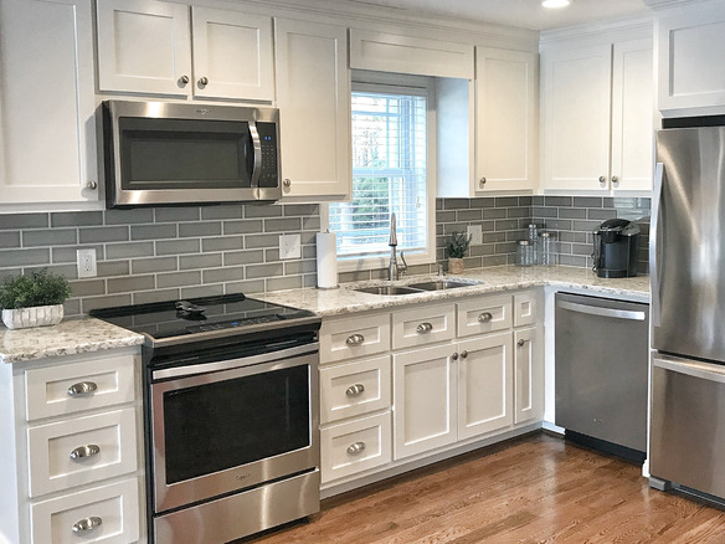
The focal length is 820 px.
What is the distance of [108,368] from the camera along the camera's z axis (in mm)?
2831

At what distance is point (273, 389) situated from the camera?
10.5 ft

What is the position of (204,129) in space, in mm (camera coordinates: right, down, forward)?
(-616, -554, 3225)

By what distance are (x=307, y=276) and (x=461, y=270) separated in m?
1.01

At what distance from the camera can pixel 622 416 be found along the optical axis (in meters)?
3.96

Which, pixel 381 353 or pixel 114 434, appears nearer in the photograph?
pixel 114 434

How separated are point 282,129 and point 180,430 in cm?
135

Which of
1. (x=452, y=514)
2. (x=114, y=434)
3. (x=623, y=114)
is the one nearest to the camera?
(x=114, y=434)

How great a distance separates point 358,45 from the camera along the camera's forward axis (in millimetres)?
3801

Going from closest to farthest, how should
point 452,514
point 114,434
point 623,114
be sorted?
point 114,434, point 452,514, point 623,114

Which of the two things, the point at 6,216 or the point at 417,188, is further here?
the point at 417,188

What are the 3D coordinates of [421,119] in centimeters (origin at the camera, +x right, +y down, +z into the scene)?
(32, -83, 447)

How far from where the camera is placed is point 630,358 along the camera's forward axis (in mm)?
3894

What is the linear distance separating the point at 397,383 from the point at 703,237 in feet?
4.82

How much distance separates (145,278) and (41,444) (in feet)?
3.15

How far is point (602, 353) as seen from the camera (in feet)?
13.2

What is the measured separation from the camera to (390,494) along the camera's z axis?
3.69 metres

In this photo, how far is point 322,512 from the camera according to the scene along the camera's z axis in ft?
11.5

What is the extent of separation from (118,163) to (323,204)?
3.98ft

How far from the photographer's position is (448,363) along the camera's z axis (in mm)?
3929

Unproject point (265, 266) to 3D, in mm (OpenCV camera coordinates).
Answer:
(-456, -26, 3870)

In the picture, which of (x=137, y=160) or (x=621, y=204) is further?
(x=621, y=204)

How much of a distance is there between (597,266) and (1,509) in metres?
3.01
